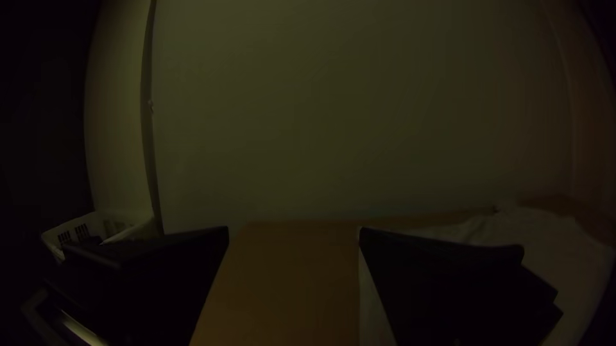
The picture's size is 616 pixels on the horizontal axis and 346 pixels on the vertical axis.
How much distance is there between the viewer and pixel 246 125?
0.58 m

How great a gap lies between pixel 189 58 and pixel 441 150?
801mm

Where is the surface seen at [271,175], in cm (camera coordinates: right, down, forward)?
(-6.0, 0.1, 59.8)

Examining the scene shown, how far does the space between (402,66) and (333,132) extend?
0.872 feet

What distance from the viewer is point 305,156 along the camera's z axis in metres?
0.57

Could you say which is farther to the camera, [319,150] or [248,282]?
[319,150]

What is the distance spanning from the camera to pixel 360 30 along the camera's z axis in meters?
0.49

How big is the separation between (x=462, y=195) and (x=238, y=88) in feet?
2.36

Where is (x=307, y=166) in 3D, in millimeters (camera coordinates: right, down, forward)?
(34, -23, 579)

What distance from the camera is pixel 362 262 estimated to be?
1.145 feet

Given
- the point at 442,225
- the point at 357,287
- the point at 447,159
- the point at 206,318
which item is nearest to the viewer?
the point at 206,318

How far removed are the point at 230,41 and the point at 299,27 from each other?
210mm

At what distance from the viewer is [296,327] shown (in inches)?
8.68

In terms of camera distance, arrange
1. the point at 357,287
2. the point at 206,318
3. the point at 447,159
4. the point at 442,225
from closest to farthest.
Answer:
1. the point at 206,318
2. the point at 357,287
3. the point at 442,225
4. the point at 447,159

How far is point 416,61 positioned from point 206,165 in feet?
2.19

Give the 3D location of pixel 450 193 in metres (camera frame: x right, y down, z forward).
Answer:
(0.447, 0.053, 0.522)

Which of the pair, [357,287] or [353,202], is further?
[353,202]

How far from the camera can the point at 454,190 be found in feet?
1.70

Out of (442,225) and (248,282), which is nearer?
(248,282)

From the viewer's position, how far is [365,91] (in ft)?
1.70

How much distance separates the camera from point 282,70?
54.4 cm

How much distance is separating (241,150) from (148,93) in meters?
0.44

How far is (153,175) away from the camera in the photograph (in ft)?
2.25
